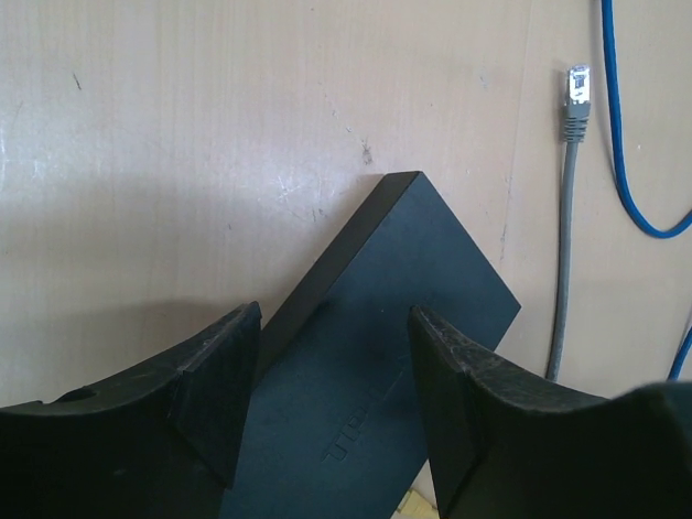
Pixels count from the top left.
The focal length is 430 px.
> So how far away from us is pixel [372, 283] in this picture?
The depth is 174 mm.
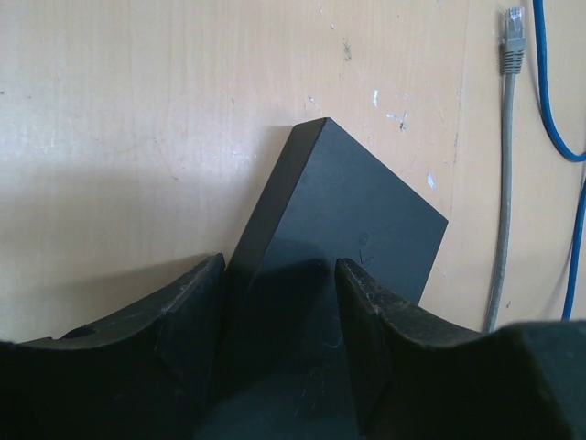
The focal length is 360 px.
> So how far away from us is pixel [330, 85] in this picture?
The depth is 175 mm.
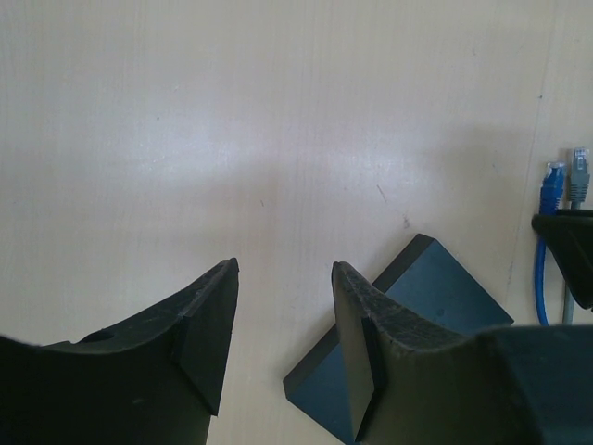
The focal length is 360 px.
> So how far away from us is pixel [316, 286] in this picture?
The depth is 277 mm.
